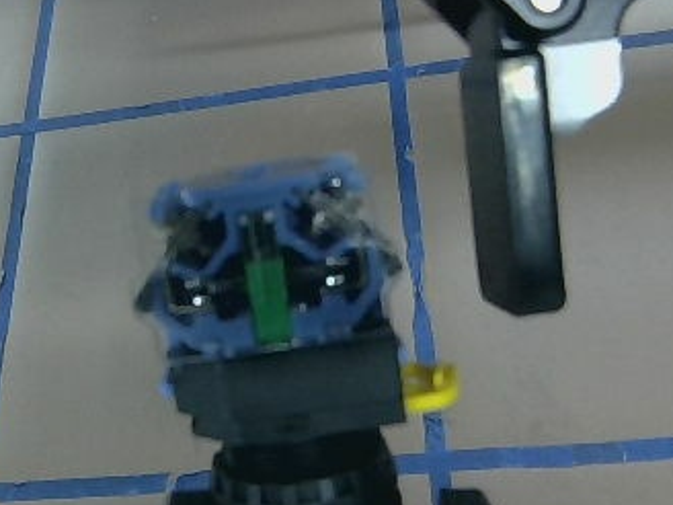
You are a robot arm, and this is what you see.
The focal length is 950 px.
Estimate the camera's range to the spot at 536,136. Measure in cm. No need to be exact. Return JSON.
Answer: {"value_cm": 14}
Can you tell how far the spot at 187,452 is from the camera? Measure in cm. No need to be exact. Return JSON.
Answer: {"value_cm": 49}
What is the distance between the spot at 585,386 and the spot at 536,136, measured point to point? Measure in cm. No need to be exact. Return JSON.
Answer: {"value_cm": 36}
The spot at 403,374 — depth? Measure in cm. No need to be exact. Return JSON.
Answer: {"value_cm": 13}
